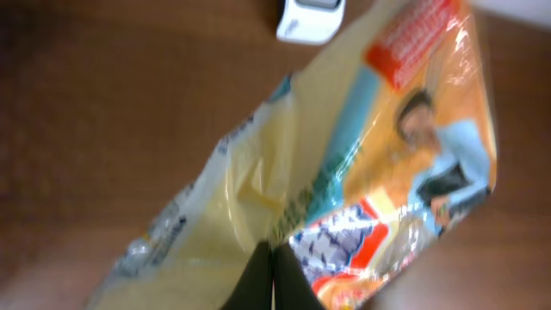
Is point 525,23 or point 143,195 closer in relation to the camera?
point 143,195

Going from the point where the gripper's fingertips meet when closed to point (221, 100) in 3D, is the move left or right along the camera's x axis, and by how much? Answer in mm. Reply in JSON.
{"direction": "left", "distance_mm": 80}

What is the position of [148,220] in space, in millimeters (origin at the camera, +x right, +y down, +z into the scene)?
(-176, 90, 384)

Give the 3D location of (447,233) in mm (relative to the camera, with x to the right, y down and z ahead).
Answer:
(346, 158, 561)

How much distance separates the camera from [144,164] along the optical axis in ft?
1.255

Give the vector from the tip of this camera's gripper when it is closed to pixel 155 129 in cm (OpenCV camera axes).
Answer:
(-16.7, -7.0, 29.2)

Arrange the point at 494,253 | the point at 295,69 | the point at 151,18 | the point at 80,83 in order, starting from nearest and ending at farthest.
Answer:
the point at 80,83, the point at 151,18, the point at 295,69, the point at 494,253

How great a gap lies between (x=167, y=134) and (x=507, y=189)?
2.351ft

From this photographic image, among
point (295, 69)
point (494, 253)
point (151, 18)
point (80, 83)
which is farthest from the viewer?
point (494, 253)

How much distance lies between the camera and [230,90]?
1.382 ft

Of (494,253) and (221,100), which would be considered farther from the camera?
(494,253)

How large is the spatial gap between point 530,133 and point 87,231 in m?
0.900

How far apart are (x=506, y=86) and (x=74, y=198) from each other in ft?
2.779

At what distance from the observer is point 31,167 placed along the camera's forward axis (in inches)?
13.44

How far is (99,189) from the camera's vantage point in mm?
365

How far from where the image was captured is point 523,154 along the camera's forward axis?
0.639m

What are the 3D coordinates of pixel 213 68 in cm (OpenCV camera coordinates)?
(-9.4, -12.9, 41.3)

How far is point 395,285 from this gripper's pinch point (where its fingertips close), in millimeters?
523

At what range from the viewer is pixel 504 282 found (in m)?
0.615

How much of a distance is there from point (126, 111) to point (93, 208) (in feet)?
0.444

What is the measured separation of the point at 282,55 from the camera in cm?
44.9

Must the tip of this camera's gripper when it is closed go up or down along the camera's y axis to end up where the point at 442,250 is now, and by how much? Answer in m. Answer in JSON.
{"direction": "down", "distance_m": 0.156}

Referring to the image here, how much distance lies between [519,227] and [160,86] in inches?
31.55

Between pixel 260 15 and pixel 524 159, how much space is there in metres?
0.672

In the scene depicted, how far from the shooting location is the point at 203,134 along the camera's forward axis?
1.340 feet

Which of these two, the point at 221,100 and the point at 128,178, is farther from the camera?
the point at 221,100

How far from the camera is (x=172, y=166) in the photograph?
39.4 cm
